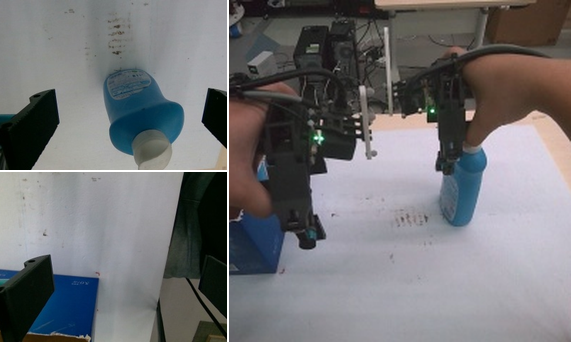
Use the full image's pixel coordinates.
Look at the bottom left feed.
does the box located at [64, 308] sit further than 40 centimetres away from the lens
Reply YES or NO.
NO
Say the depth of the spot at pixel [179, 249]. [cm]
~41.2 centimetres
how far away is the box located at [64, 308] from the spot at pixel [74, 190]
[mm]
~210 millimetres
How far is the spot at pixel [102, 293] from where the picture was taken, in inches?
~14.0 inches
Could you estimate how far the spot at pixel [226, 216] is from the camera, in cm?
~32.2 centimetres
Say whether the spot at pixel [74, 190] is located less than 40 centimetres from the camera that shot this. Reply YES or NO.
YES
